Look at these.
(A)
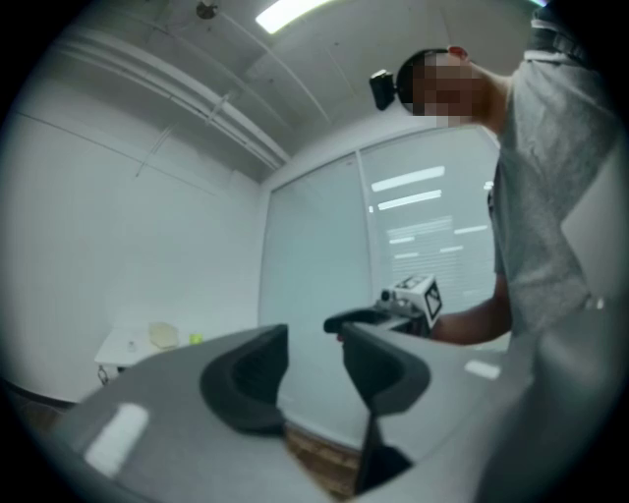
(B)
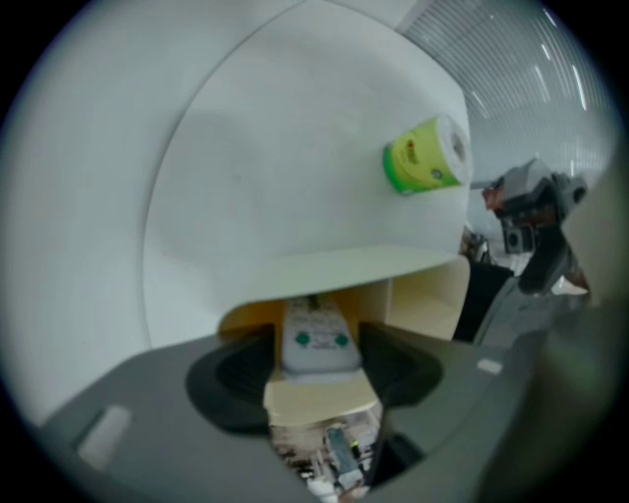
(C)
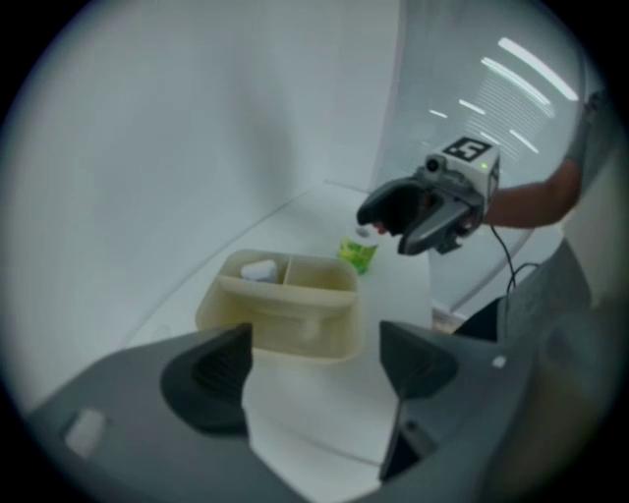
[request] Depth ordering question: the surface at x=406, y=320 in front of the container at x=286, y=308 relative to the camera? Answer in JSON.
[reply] {"estimate": false}
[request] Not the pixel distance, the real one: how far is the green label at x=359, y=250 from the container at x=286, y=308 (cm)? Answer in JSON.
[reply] {"estimate_cm": 19.3}
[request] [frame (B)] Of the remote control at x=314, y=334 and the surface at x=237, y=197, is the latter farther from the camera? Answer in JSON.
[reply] {"estimate": true}
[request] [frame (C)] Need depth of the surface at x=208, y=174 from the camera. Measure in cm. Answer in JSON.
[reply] {"estimate_cm": 28.7}
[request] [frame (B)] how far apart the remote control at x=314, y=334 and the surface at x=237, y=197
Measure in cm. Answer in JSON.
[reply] {"estimate_cm": 17.4}
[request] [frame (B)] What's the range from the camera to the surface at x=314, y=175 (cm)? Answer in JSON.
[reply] {"estimate_cm": 18.4}
